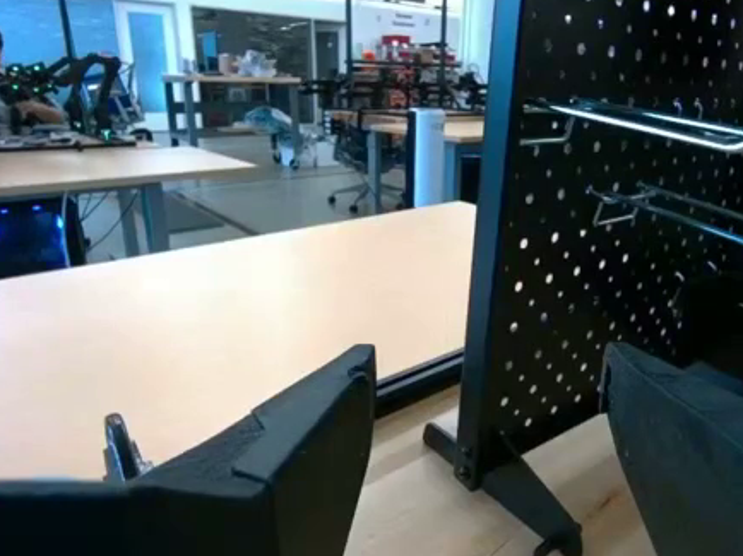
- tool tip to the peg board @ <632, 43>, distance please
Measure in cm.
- roughly 25.8 centimeters
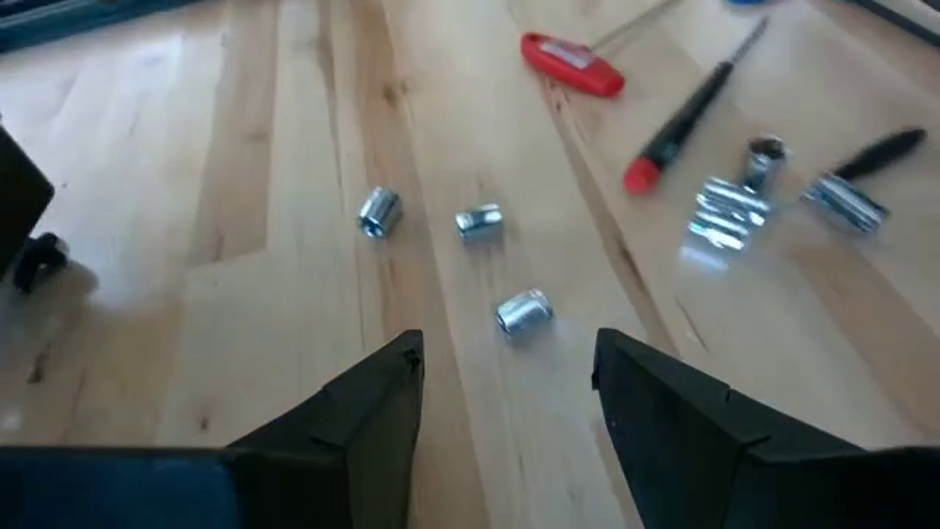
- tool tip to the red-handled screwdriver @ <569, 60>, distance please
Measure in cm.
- roughly 22.3 centimeters
